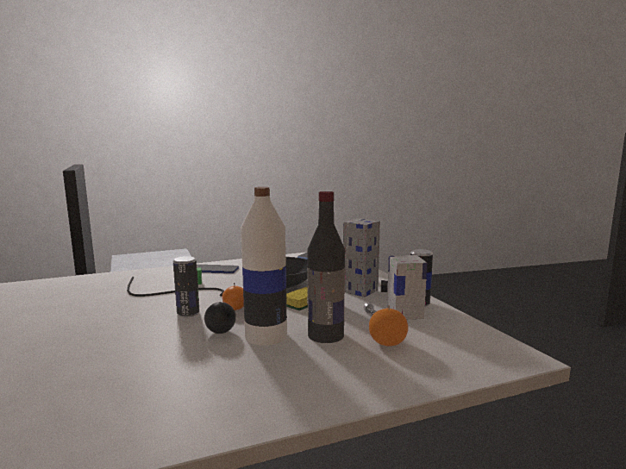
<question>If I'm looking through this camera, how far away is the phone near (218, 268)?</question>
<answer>Maybe 143.5 cm.</answer>
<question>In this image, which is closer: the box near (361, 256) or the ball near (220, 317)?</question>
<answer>Pretty sure it's the ball.</answer>
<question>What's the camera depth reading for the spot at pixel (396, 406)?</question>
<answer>The spot at pixel (396, 406) sits about 71.0 cm away.</answer>
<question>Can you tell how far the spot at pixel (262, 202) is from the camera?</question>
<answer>The spot at pixel (262, 202) sits about 88.9 cm away.</answer>
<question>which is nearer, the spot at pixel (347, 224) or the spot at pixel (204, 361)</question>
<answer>The spot at pixel (204, 361) is nearer.</answer>
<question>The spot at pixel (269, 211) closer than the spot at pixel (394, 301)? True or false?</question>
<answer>true</answer>
